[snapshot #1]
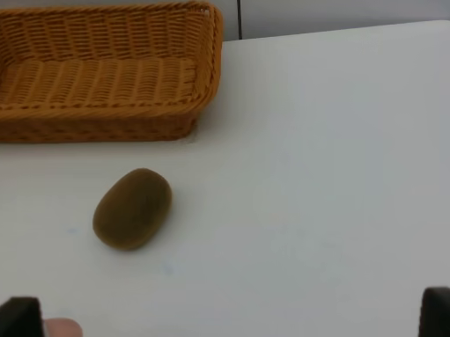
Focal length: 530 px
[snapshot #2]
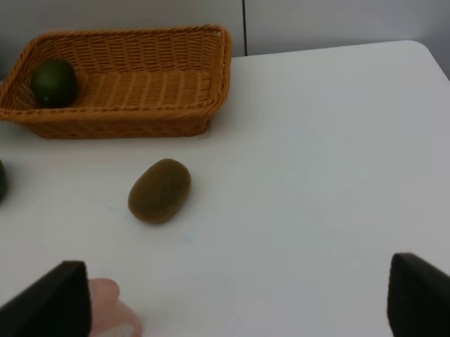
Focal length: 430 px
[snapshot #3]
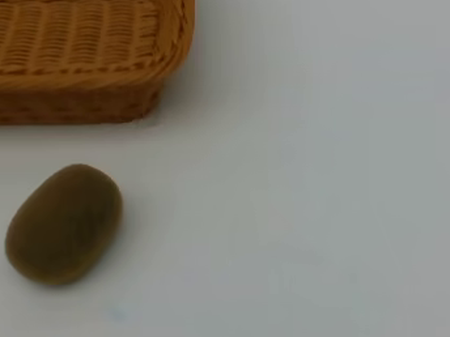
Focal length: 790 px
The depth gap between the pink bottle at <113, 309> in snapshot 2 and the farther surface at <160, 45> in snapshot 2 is 0.292 m.
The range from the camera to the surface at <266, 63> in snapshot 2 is 0.654 m.
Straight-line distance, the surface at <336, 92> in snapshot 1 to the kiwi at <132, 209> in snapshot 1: 0.270 m.
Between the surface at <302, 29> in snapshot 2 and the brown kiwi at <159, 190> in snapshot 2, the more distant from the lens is the surface at <302, 29> in snapshot 2.
